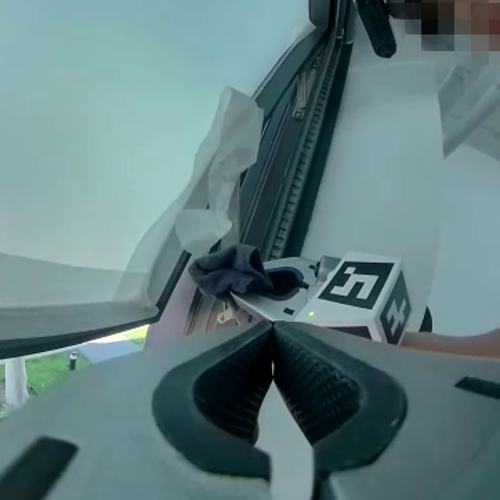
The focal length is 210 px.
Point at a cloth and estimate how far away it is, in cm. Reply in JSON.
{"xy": [228, 270], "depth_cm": 23.2}
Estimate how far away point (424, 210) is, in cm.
34.7
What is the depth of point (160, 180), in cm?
26.2
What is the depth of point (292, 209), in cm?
33.6
